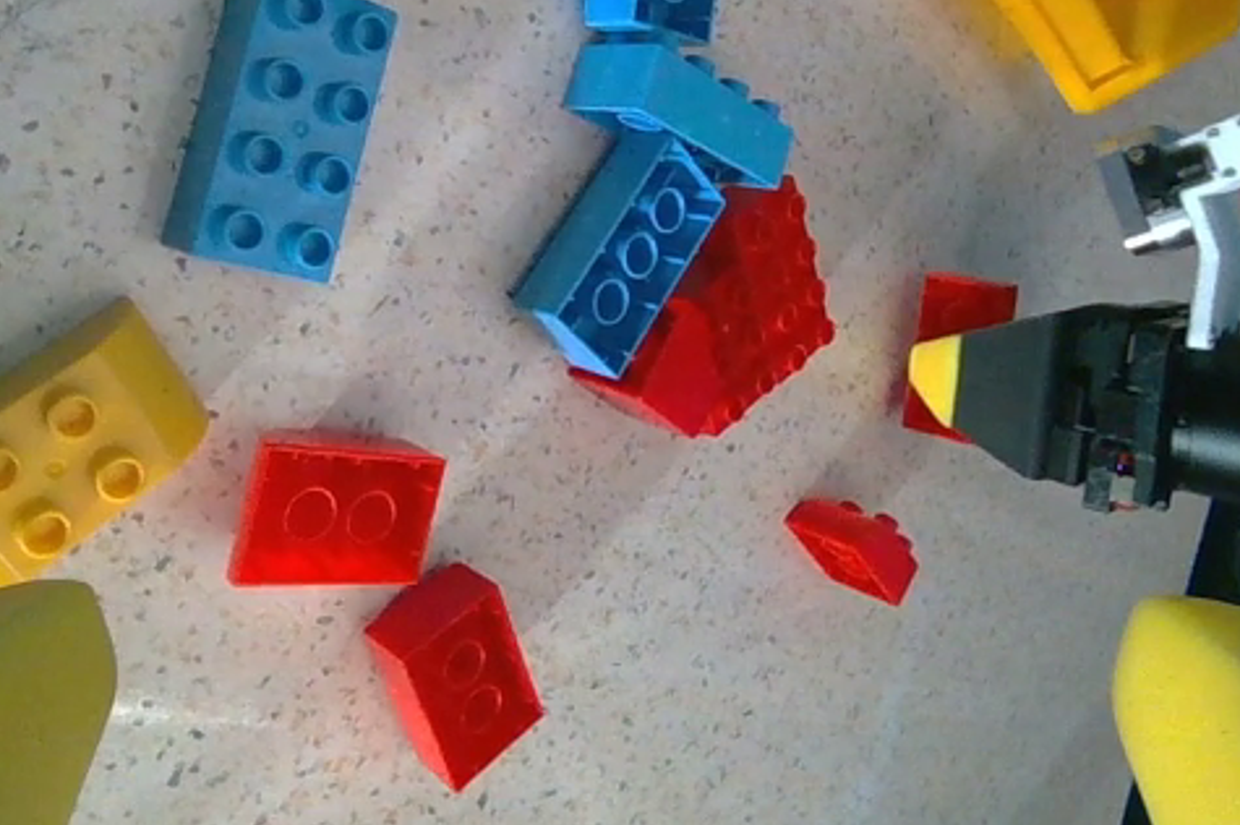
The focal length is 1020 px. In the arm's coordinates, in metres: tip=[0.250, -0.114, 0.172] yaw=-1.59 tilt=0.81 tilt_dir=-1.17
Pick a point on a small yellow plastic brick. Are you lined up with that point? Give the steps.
Small yellow plastic brick: pixel (30, 466)
Where the gripper would land if it went straight down: (101, 351)
Gap right in the picture ≈ -0.016 m
Gap up in the picture ≈ -0.019 m
Picture right, in the arm's axes = (cos(yaw), sin(yaw)) = (cos(-1.59), sin(-1.59)) = (-0.019, -1.000)
Picture up, in the arm's axes = (-sin(yaw), cos(yaw)) = (1.000, -0.019)
Move = gap right × picture right + gap up × picture up = -0.016 × (-0.019, -1.000) + (-0.019) × (1.000, -0.019) = (-0.019, 0.016) m
New position = tip + move = (0.250, -0.114) + (-0.019, 0.016) = (0.231, -0.098) m
Length of the move = √((-0.019)² + 0.016²) = 0.025 m
Lined up (within 0.02 m)? 0.025 ≥ 0.02, so no
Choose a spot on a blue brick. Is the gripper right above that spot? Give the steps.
Blue brick: pixel (291, 90)
Where the gripper would land if it went straight down: (101, 351)
Gap right in the picture ≈ 0.039 m
Gap up in the picture ≈ 0.051 m
Picture right, in the arm's axes = (cos(yaw), sin(yaw)) = (cos(-1.59), sin(-1.59)) = (-0.019, -1.000)
Picture up, in the arm's axes = (-sin(yaw), cos(yaw)) = (1.000, -0.019)
Move = gap right × picture right + gap up × picture up = 0.039 × (-0.019, -1.000) + 0.051 × (1.000, -0.019) = (0.050, -0.040) m
New position = tip + move = (0.250, -0.114) + (0.050, -0.040) = (0.300, -0.154) m
Length of the move = √(0.050² + (-0.040)²) = 0.064 m
Lined up (within 0.02 m)? 0.064 ≥ 0.02, so no
